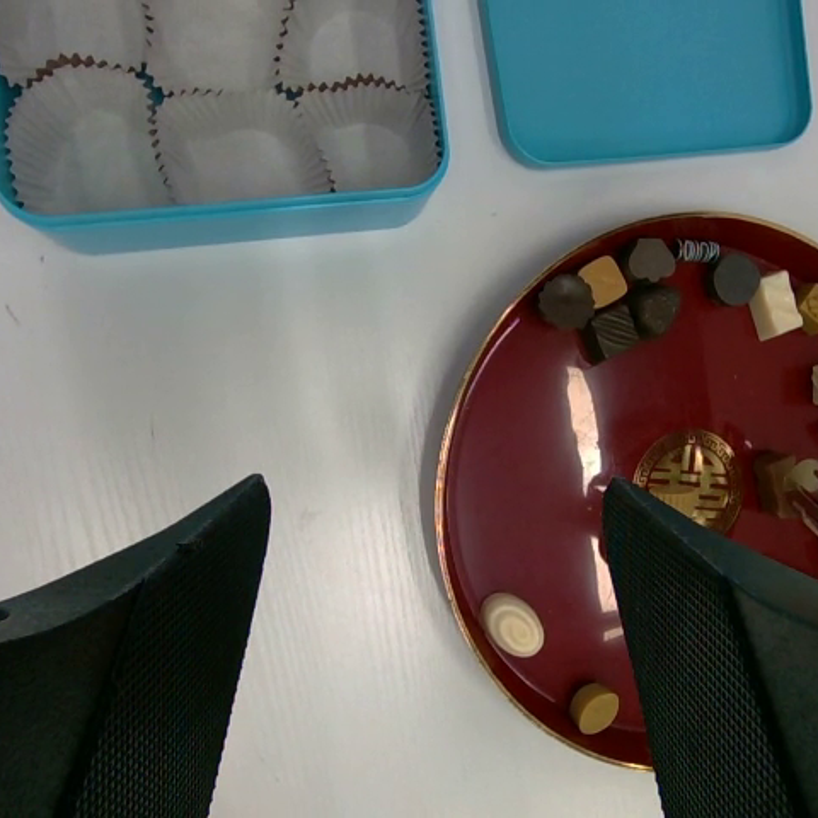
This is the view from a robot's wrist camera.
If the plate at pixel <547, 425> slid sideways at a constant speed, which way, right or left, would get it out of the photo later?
left
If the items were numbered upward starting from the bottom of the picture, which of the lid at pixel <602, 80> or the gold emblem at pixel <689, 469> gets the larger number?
the lid
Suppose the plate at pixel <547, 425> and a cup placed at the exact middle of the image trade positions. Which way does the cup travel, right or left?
right
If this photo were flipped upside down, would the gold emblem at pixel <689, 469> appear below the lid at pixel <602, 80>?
no
